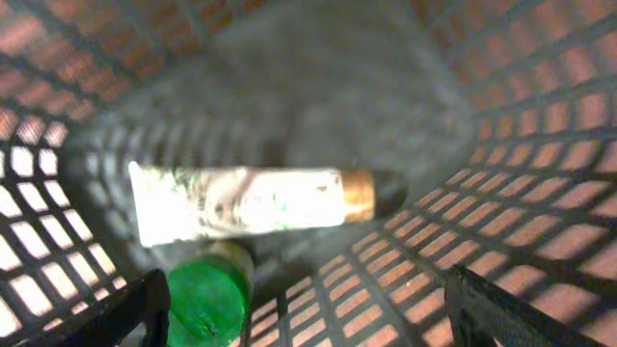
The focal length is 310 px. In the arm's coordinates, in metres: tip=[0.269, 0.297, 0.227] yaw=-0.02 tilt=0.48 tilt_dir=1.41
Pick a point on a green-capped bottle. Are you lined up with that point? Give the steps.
Green-capped bottle: at (210, 280)
Where the gripper would land: (293, 218)
Gap right in the image ≈ -0.058 m
Gap up in the image ≈ -0.038 m
Image right, in the arm's axes = (cos(yaw), sin(yaw)) = (cos(-0.02), sin(-0.02)) = (1.000, -0.020)
Image up, in the arm's axes = (-sin(yaw), cos(yaw)) = (0.020, 1.000)
Move = gap right × image right + gap up × image up = -0.058 × (1.000, -0.020) + (-0.038) × (0.020, 1.000) = (-0.059, -0.037) m
Goal = tip + move = (0.269, 0.297) + (-0.059, -0.037) = (0.210, 0.260) m
Distance to move = √((-0.059)² + (-0.037)²) = 0.070 m
Lined up (within 0.02 m)? 0.070 ≥ 0.02, so no
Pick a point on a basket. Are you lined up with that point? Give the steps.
Basket: at (497, 123)
Where the gripper would land: (293, 218)
Gap right in the image ≈ 0.182 m
Gap up in the image ≈ 0.083 m
Image right, in the arm's axes = (cos(yaw), sin(yaw)) = (cos(-0.02), sin(-0.02)) = (1.000, -0.020)
Image up, in the arm's axes = (-sin(yaw), cos(yaw)) = (0.020, 1.000)
Move = gap right × image right + gap up × image up = 0.182 × (1.000, -0.020) + 0.083 × (0.020, 1.000) = (0.184, 0.079) m
Goal = tip + move = (0.269, 0.297) + (0.184, 0.079) = (0.453, 0.376) m
Distance to move = √(0.184² + 0.079²) = 0.200 m
Lined up (within 0.02 m)? 0.200 ≥ 0.02, so no
